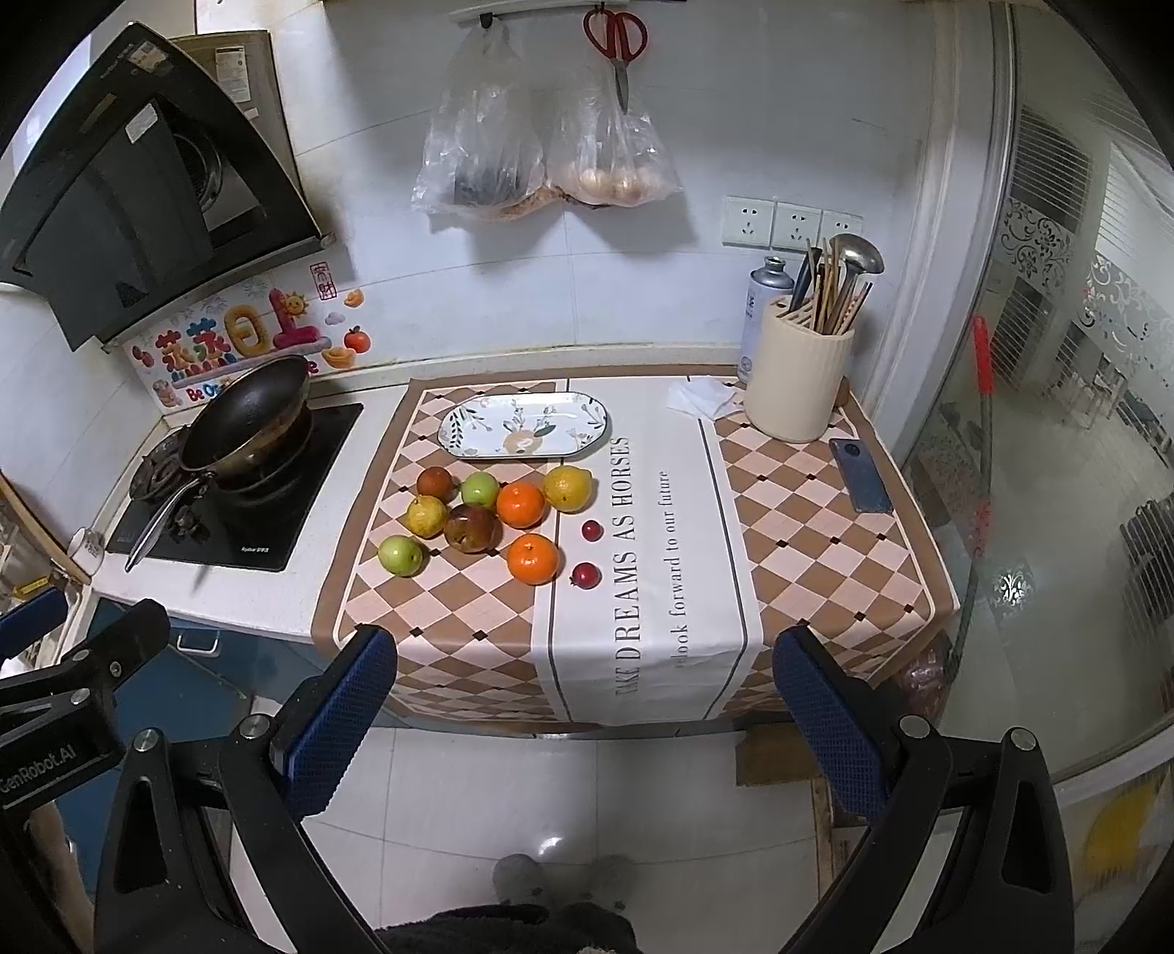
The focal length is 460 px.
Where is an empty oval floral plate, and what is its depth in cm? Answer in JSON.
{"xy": [523, 424], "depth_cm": 75.5}
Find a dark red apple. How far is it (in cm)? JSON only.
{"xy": [471, 529], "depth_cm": 56.5}
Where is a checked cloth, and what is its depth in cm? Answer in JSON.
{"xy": [456, 660], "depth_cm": 52.2}
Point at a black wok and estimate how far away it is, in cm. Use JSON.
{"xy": [245, 412], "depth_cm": 73.8}
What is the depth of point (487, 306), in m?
0.782
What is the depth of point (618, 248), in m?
0.692
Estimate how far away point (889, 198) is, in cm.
54.3
